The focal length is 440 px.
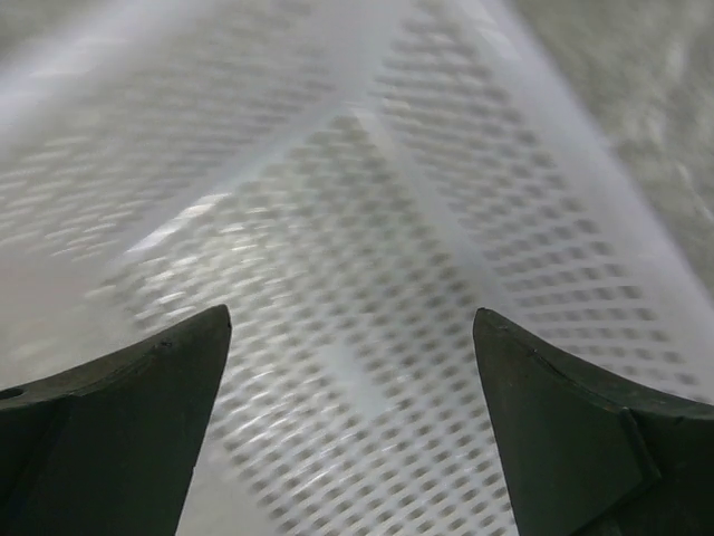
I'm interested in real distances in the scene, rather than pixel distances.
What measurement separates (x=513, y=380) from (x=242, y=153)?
0.19 metres

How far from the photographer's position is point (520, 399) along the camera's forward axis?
0.10 m

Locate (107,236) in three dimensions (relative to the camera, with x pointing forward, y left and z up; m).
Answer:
(0.231, 0.137, 0.016)

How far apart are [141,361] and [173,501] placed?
3.9 centimetres

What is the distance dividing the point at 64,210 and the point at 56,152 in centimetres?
3.6

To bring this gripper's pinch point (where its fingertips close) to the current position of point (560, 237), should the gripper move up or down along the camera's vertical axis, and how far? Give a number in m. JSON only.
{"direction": "up", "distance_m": 0.031}

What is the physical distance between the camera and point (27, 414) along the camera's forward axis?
63mm

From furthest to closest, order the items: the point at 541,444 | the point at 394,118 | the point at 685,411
the point at 394,118 > the point at 541,444 > the point at 685,411

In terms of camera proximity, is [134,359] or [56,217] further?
[56,217]

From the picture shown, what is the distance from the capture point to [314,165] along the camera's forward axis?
254 mm

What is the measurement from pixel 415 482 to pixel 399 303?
0.11m

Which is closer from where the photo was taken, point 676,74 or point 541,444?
point 541,444

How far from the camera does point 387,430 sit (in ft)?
0.84

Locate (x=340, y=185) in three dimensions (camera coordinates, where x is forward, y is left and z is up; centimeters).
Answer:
(25.5, 1.4, 4.6)

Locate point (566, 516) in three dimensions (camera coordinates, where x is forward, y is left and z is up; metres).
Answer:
(0.081, -0.038, -0.047)

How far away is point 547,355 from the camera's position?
10.0 cm

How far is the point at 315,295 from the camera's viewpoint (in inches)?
10.00

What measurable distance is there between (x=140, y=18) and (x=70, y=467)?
5.76 inches

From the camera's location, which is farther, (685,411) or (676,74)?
(676,74)

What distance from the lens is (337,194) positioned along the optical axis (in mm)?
255

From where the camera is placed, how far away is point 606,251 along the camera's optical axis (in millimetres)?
176

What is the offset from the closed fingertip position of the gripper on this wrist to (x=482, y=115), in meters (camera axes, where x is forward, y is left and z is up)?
(0.043, -0.057, 0.084)

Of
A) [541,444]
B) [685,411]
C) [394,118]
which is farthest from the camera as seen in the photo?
[394,118]

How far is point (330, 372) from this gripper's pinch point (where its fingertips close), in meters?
0.11

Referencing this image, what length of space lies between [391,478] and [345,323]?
9.5 centimetres

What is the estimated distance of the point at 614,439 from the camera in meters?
0.07

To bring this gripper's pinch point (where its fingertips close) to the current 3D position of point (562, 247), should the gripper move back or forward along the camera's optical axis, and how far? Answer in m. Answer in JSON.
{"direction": "forward", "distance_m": 0.048}
